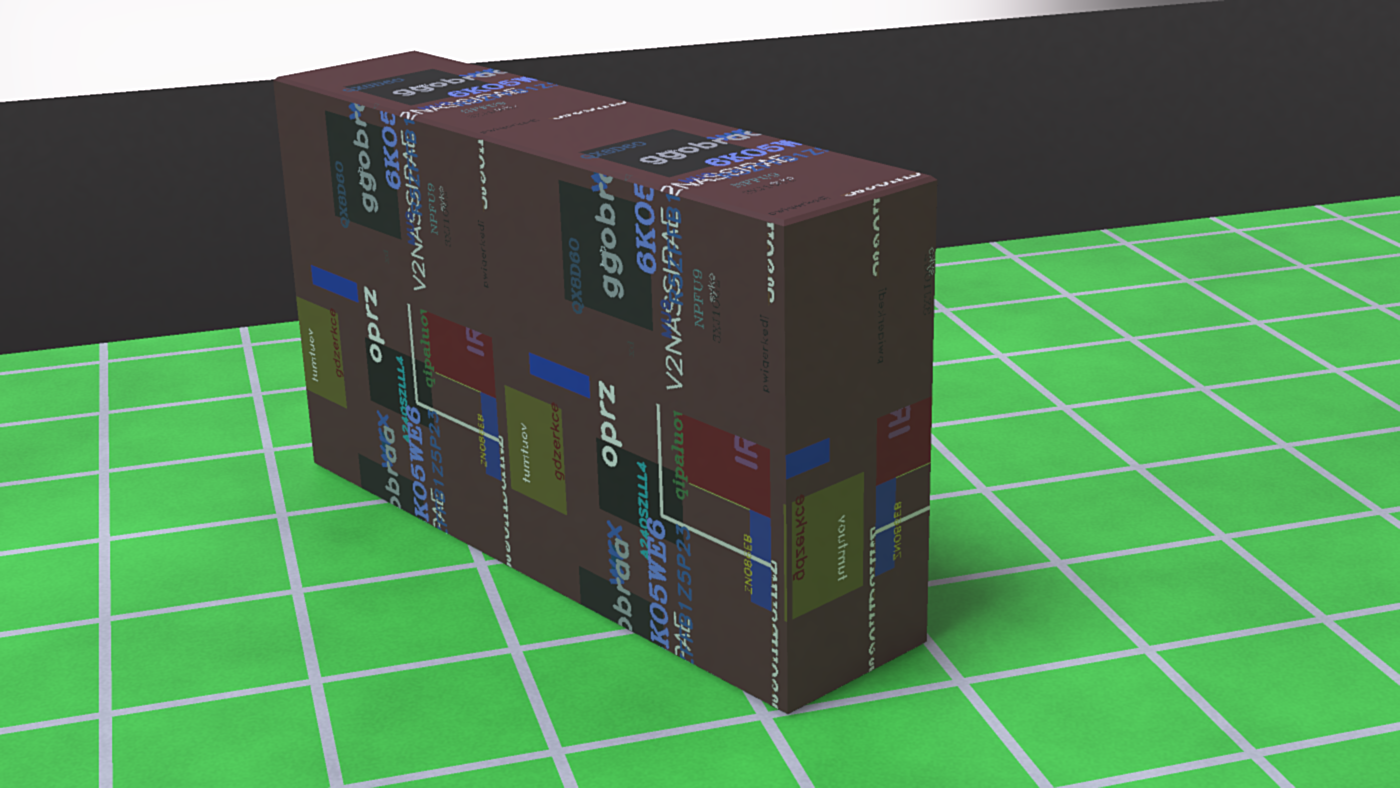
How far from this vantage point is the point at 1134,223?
338.8 centimetres

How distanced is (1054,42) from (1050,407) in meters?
4.440

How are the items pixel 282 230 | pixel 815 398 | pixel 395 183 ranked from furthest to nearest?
pixel 282 230
pixel 395 183
pixel 815 398

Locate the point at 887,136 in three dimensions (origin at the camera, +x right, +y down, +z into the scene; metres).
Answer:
(0.383, -0.526, 3.981)

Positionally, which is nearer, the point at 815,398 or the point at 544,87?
the point at 815,398

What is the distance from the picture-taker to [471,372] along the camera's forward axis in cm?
41.5

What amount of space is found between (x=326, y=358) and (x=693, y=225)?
0.475 feet

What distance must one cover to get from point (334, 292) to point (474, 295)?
57mm

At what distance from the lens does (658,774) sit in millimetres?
349

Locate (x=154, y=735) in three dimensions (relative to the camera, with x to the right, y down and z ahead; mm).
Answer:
(-102, 64, 366)

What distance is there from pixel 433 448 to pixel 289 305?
2723 mm

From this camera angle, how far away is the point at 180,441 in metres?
0.496

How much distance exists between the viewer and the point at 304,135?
441mm

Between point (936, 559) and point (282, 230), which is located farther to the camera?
point (282, 230)

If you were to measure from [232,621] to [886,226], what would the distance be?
16.3cm

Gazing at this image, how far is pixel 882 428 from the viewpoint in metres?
0.363

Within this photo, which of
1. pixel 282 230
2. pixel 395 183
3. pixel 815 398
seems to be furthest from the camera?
pixel 282 230

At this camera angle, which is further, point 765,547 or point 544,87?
point 544,87

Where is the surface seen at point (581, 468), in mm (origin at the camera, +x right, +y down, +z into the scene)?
(-24, 15, 394)

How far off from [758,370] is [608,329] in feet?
0.137

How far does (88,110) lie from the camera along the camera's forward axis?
171.66 inches

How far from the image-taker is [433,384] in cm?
42.8

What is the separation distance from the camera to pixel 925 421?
0.371 metres
